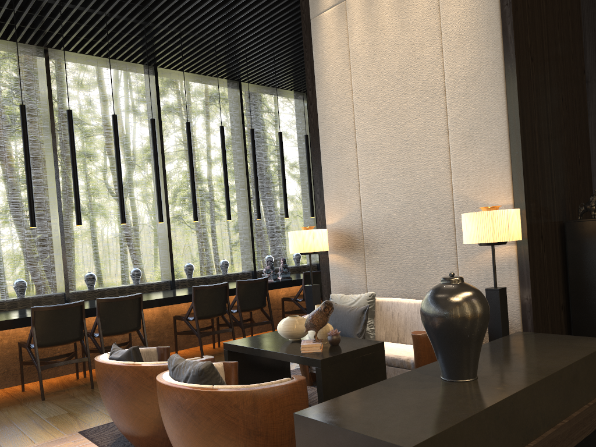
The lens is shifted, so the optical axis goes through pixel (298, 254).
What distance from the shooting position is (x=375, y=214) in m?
4.63

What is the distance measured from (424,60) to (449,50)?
0.75 feet

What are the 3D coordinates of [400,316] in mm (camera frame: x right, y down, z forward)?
(818, 503, 4124)

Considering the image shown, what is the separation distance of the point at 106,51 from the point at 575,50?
18.3 ft

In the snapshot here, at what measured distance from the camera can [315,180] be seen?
5.15 m

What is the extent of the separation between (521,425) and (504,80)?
2.51 metres

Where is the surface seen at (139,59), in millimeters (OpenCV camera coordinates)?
(-2233, -2737, 7256)

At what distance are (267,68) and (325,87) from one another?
11.2ft

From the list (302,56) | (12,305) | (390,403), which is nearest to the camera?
(390,403)

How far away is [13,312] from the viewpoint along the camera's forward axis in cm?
554

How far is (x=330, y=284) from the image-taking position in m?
5.13

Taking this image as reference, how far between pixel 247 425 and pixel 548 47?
140 inches

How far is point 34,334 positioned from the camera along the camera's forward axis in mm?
4563

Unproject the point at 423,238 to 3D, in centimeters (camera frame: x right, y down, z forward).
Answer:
(104, -13, 426)

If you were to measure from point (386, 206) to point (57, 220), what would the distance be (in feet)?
14.5

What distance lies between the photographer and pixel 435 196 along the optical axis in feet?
13.6

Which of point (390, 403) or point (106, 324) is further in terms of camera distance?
point (106, 324)

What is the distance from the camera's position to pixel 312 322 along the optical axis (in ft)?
10.6

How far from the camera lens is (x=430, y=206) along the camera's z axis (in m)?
4.18

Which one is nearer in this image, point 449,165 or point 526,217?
point 526,217

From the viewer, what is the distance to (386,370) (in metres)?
3.74

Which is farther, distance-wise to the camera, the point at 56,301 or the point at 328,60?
the point at 56,301

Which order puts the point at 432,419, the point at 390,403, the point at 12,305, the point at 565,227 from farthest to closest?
the point at 12,305, the point at 565,227, the point at 390,403, the point at 432,419
